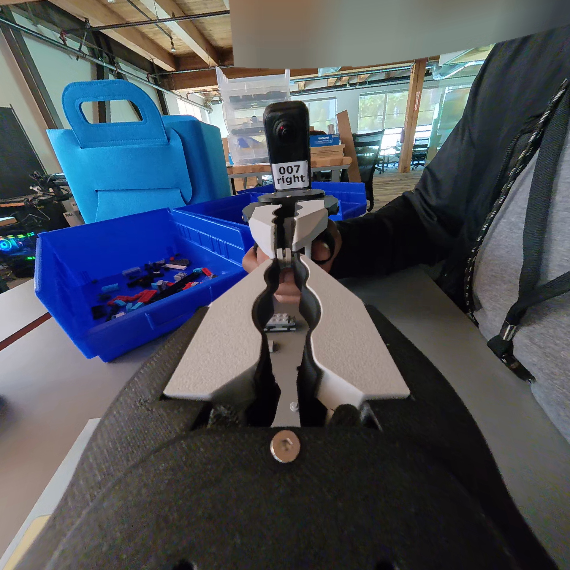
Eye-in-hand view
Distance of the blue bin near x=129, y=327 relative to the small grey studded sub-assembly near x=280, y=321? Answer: 16.3 cm.
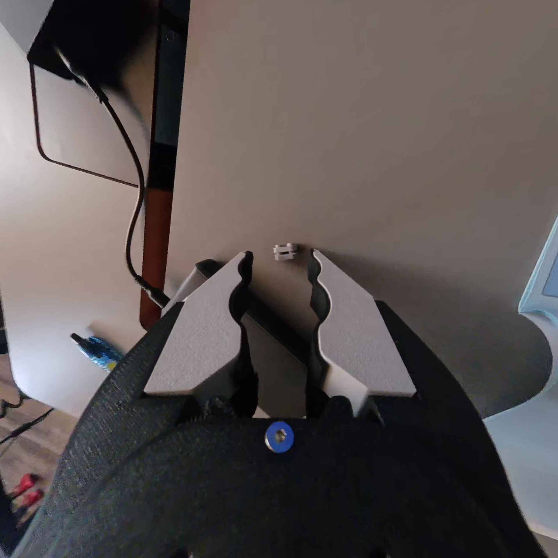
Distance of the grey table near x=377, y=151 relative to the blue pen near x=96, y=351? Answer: 27.8 cm.
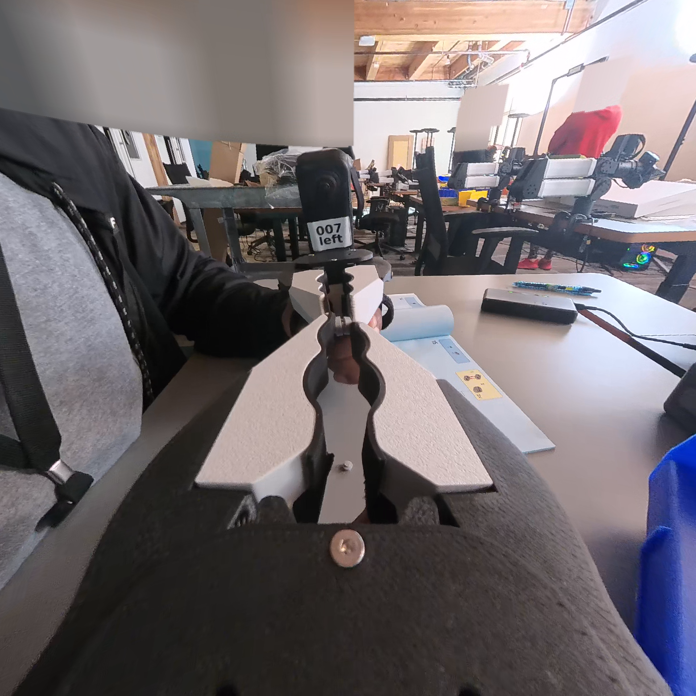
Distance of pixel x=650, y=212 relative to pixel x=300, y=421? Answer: 167.8 cm.
